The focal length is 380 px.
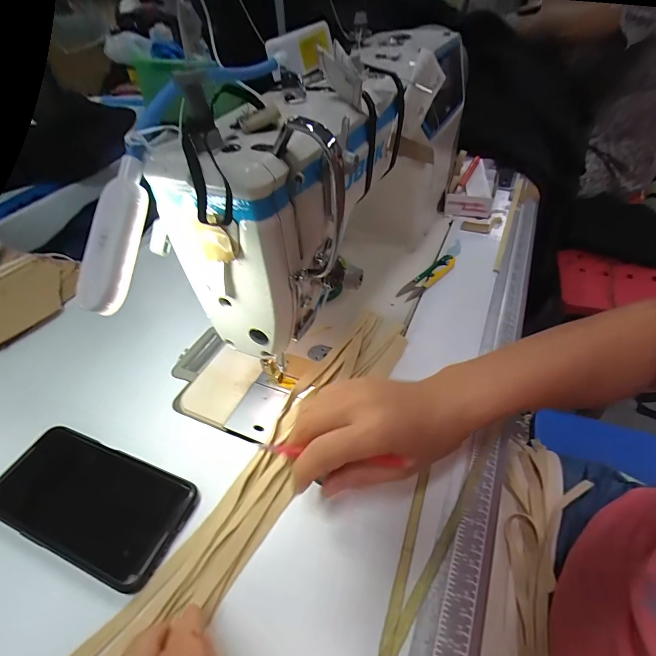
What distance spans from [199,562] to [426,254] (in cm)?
45.8

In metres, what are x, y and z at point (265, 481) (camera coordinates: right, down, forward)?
(-0.049, 0.120, 0.298)

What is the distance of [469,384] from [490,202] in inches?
15.46

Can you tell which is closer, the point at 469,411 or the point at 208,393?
the point at 469,411

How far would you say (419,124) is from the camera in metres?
0.369

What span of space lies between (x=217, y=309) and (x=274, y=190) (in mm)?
113

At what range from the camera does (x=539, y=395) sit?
0.970 ft

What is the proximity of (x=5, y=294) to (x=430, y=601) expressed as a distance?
614mm

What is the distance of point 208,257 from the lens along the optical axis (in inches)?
9.70

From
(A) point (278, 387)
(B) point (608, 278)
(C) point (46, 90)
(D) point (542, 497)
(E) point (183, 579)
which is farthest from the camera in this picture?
(C) point (46, 90)

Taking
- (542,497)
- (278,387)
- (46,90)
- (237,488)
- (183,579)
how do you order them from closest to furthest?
(183,579) → (237,488) → (278,387) → (542,497) → (46,90)

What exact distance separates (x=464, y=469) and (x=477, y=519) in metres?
0.036

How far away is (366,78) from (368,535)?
1.183 ft

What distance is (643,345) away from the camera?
0.940ft

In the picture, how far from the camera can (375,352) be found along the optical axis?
38.9cm

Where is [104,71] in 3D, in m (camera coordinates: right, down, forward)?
(-0.802, -0.919, 1.370)

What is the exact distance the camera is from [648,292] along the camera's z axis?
0.888 metres

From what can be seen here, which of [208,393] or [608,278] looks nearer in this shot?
[208,393]

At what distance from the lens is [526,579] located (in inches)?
14.66

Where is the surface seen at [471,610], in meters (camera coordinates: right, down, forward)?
(0.094, 0.186, 0.251)

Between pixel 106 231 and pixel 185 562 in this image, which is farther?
pixel 185 562

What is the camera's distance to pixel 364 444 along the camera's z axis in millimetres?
242

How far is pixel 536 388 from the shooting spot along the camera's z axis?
0.292 m
